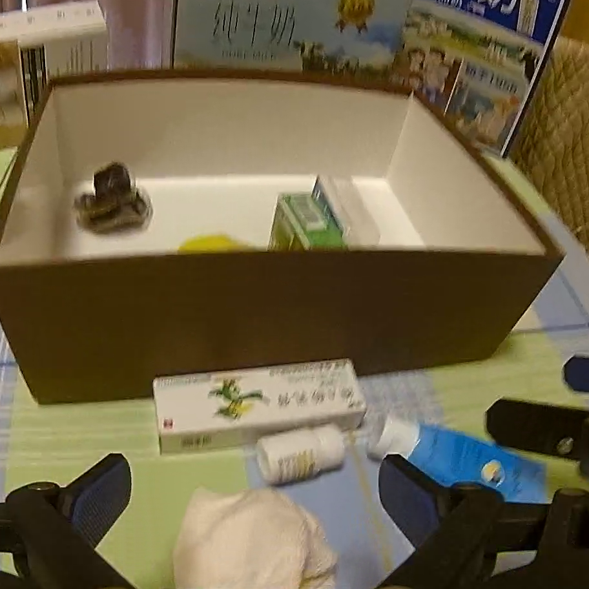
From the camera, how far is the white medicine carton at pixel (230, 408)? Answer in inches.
Its depth is about 11.0 in.
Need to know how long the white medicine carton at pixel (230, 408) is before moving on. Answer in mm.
Roughly 125 mm at its longest.
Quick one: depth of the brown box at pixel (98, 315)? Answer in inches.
The brown box at pixel (98, 315) sits about 9.2 in away.
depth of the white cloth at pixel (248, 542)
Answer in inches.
Looks like 8.3 in.
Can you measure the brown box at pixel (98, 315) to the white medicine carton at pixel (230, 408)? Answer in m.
Close to 0.094 m.
